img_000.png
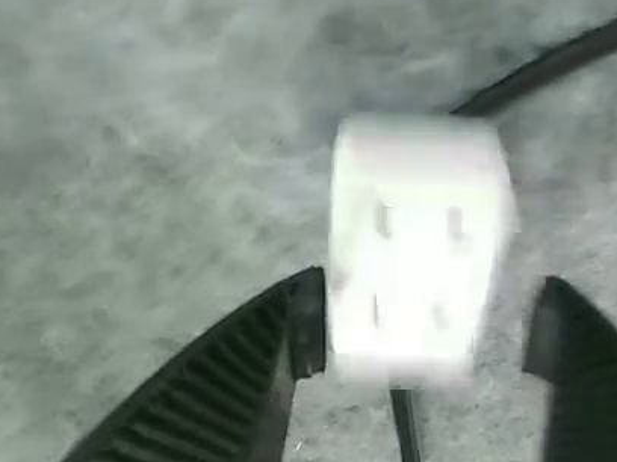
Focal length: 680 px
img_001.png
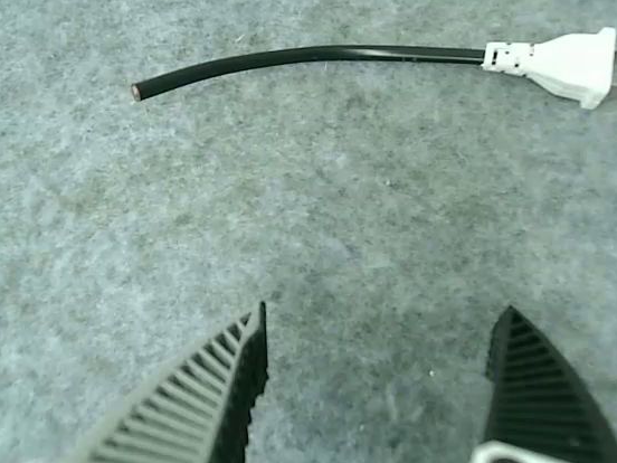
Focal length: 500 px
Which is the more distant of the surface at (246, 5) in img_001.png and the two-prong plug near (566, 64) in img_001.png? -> I'd go with the surface at (246, 5) in img_001.png.
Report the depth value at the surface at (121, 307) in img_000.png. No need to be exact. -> Approximately 0.16m.
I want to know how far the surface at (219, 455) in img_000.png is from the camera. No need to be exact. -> The depth is 0.09m.
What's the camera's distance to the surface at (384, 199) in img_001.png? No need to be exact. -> 0.16m or so.
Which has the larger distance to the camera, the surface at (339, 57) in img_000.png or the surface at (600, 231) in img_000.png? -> The surface at (600, 231) in img_000.png lies farther out.
